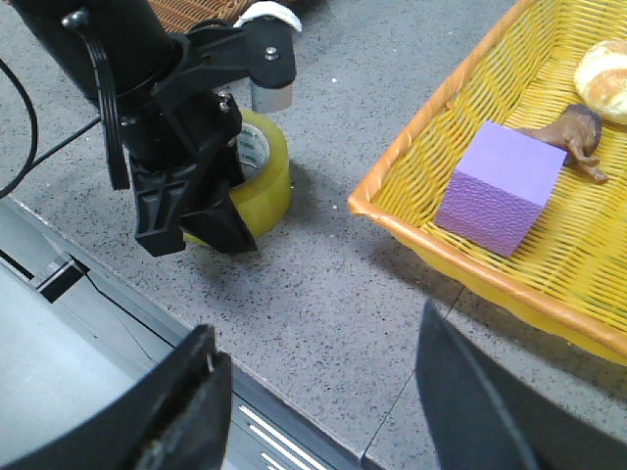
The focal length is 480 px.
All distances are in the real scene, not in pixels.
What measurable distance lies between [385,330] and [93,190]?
0.893 feet

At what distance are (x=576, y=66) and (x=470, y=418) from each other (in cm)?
50.2

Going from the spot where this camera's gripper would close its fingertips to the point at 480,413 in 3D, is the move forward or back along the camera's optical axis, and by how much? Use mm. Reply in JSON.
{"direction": "back", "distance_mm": 40}

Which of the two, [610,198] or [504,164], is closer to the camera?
[504,164]

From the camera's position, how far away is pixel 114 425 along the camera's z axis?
0.239 feet

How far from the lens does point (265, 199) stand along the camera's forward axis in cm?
35.8

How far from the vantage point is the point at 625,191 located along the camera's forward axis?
39.6cm

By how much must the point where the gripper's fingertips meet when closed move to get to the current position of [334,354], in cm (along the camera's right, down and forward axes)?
(1.3, 5.6, 20.8)

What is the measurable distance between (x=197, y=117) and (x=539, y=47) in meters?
0.373

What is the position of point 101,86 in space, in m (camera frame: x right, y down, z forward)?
(-0.096, -0.063, 0.223)

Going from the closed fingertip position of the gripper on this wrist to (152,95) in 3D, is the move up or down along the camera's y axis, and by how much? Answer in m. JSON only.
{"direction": "up", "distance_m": 0.096}

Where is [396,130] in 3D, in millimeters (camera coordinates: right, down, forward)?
(81, -88, 455)

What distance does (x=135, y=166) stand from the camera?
288mm

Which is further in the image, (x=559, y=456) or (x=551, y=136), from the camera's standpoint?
(x=551, y=136)

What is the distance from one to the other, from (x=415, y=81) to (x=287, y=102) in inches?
10.89

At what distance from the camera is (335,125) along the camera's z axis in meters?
0.462

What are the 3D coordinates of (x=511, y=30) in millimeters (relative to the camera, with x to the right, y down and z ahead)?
(182, -174, 440)

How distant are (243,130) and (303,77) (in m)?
0.140

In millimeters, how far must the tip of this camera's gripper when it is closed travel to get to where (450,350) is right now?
34

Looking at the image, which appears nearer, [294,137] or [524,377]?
[524,377]

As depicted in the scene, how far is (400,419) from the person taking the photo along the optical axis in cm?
29.9

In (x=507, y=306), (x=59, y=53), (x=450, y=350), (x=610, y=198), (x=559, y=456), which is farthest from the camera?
(x=610, y=198)

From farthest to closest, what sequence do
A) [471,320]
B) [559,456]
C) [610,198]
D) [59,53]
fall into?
[610,198] > [471,320] > [59,53] > [559,456]

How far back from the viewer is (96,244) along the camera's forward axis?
0.382 m

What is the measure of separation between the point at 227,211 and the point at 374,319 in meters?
0.129

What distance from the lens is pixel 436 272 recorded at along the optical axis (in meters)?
0.360

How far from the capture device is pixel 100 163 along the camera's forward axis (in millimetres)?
436
